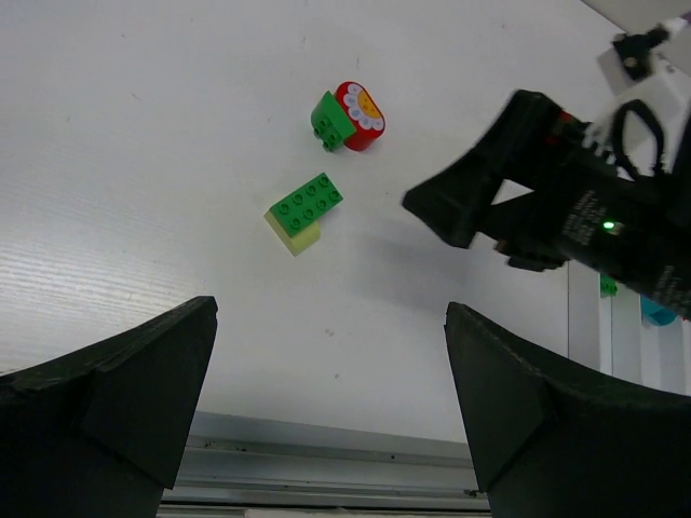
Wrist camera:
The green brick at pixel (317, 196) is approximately 3.1 centimeters in width.
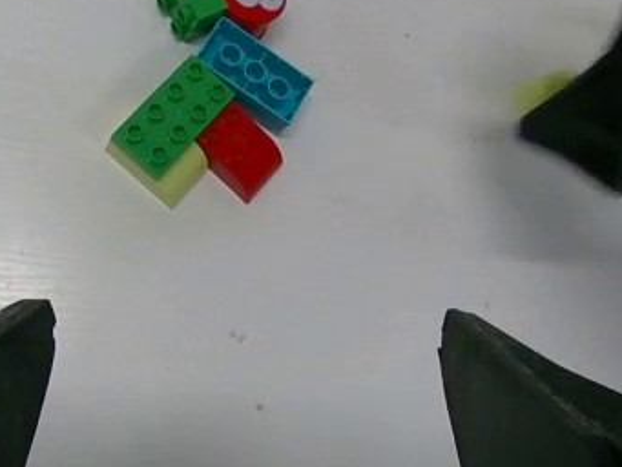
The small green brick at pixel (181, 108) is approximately 3.1 centimeters in width.
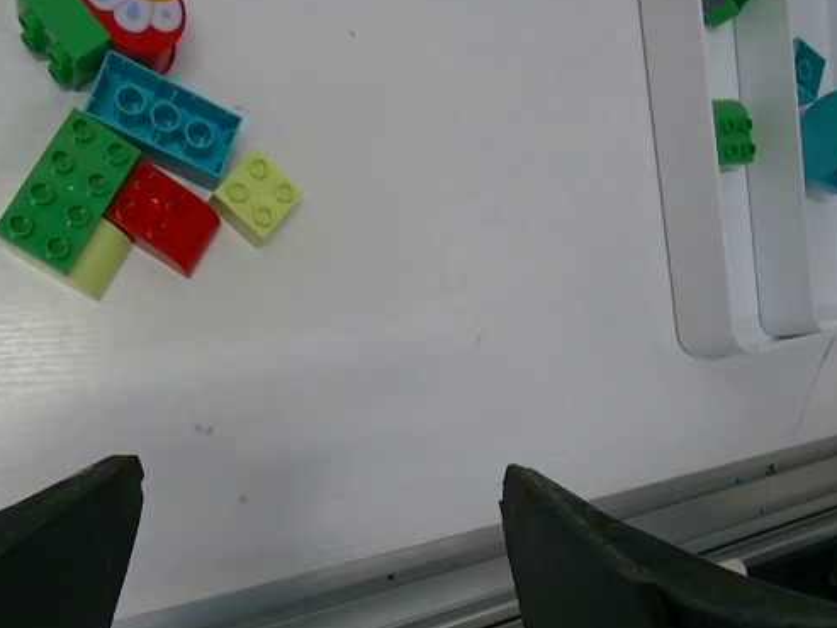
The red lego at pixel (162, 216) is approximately 4.4 centimeters in width.
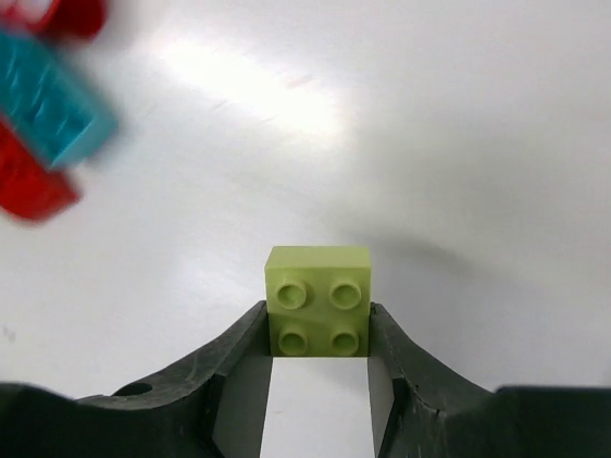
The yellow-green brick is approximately 3.1 centimeters in width.
